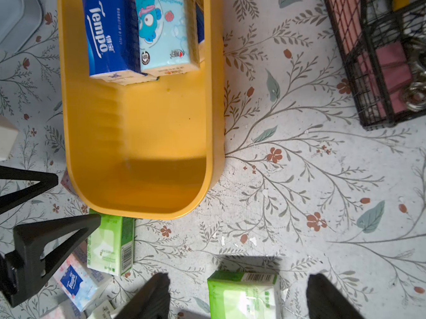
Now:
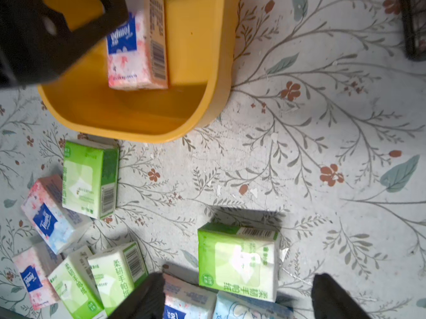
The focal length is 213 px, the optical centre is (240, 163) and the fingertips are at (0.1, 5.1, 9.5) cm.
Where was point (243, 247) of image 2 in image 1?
[248, 293]
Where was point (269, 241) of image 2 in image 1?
[269, 285]
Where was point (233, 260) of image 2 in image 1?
[240, 305]
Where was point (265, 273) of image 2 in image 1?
[269, 315]
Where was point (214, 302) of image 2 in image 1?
out of view
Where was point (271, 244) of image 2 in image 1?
[271, 288]
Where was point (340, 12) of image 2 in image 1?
[305, 94]
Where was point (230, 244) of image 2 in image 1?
[236, 290]
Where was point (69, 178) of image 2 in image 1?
[93, 241]
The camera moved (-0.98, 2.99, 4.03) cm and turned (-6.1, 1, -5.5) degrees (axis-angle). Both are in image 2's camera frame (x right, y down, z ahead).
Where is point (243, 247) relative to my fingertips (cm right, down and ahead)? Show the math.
In image 1: (248, 293)
Lens distortion: small, but non-square pixels can throw off triangulation
Estimated depth ≈ 18.4 cm
Right of the camera ≈ 0.3 cm
Down from the camera ≈ 6.8 cm
From the fingertips = (right, down, depth) - fingertips = (0.3, 6.8, 18.4) - (0.1, 5.1, 9.5) = (0.2, 1.7, 8.9) cm
Between the fingers? no
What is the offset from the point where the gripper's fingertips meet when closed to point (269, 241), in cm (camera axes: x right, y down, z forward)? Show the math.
In image 1: (269, 285)
Lens distortion: small, but non-square pixels can throw off triangulation
Estimated depth ≈ 18.0 cm
Right of the camera ≈ 2.4 cm
Down from the camera ≈ 6.2 cm
From the fingertips = (right, down, depth) - fingertips = (2.4, 6.2, 18.0) - (0.1, 5.1, 9.5) = (2.3, 1.1, 8.5) cm
Between the fingers? no
